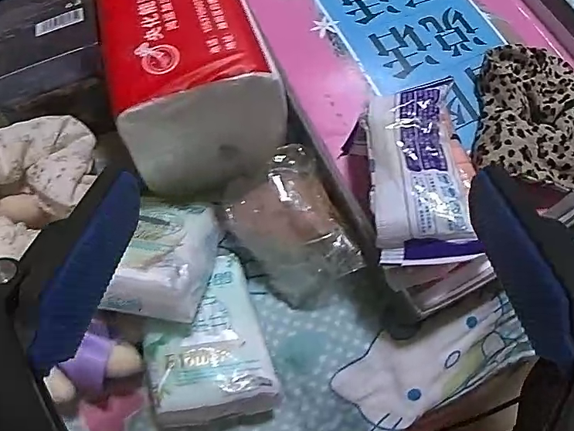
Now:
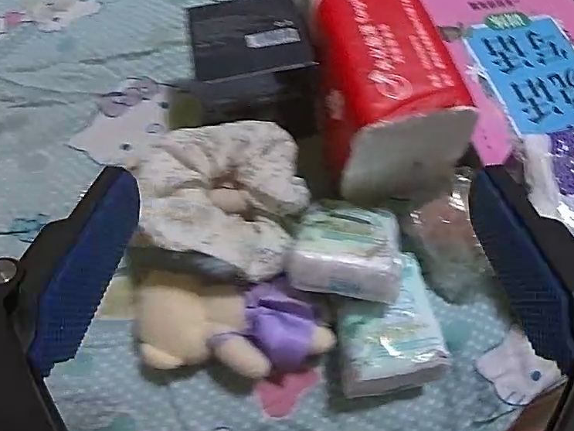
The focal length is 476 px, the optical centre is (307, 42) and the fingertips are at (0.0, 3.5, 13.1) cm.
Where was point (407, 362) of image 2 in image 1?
[217, 391]
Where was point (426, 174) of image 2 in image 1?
[242, 158]
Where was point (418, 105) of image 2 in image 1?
[188, 78]
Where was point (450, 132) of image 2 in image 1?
[245, 106]
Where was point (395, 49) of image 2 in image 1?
[170, 14]
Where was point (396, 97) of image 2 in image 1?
[161, 71]
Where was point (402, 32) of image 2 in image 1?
out of view
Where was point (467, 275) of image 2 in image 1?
[306, 277]
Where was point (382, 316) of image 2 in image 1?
[187, 335]
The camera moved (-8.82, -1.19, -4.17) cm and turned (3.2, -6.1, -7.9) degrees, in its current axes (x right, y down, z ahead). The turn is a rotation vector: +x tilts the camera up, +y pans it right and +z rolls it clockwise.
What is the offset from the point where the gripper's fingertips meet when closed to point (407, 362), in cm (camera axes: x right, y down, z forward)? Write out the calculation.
Match in image 1: (217, 391)
Lens distortion: too large to triangulate
Depth by eye ~ 18.8 cm
Right of the camera ~ 4.8 cm
Down from the camera ~ 15.4 cm
From the fingertips = (right, down, depth) - fingertips = (4.8, 15.4, 18.8) - (0.0, 3.5, 13.1) = (4.8, 11.9, 5.7) cm
Between the fingers? no
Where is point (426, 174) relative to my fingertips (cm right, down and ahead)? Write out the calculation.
Match in image 1: (242, 158)
Lens distortion: small
Corrected for the turn = (242, 158) rotated by (-3.2, 6.1, 7.9) degrees = (275, 178)
Shift in x = 275 - 426 = -151 px
Pixels from centre = 275 - 307 = -32 px
Depth = (focal length * move right - pixels from centre * move ahead) / shift = (476 * (-8.82) - (-32) * (-4.17)) / (-151) = (-4198.32 - 133.44) / (-151) = -4331.76 / (-151) = 28.7 cm
Right of the camera ~ 7.6 cm
Down from the camera ~ 8.4 cm
From the fingertips = (right, down, depth) - fingertips = (7.6, 8.4, 28.7) - (0.0, 3.5, 13.1) = (7.6, 4.9, 15.6) cm
Between the fingers? no
